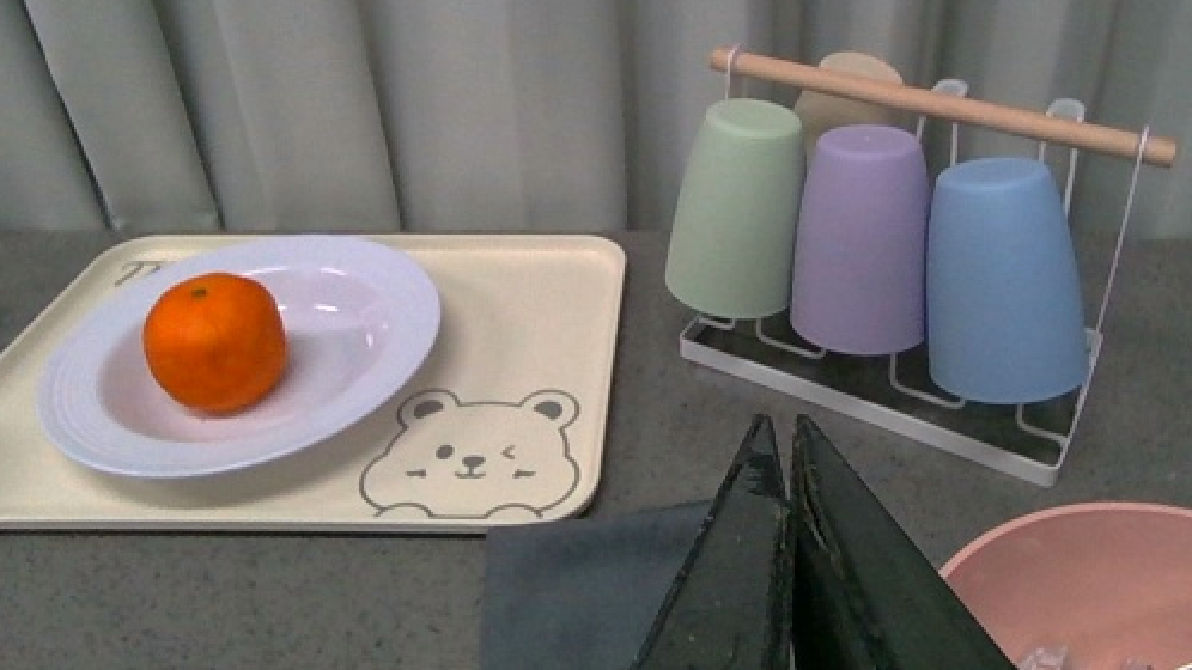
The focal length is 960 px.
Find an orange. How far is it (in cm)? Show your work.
Position in the image: (216, 345)
Edges: (193, 277), (237, 409)
Size in pixels = √((237 − 193)² + (409 − 277)²) = 139 px
Physical size ≈ 8.0 cm
Distance = focal length × physical size / size in pixels = 960 × 8.0 / 139 = 55.3 cm
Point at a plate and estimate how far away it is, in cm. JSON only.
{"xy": [360, 309], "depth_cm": 63.5}
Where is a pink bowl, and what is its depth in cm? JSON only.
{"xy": [1159, 585], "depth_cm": 36.5}
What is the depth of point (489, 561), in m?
0.454
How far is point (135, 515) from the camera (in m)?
0.489
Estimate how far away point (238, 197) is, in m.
0.746
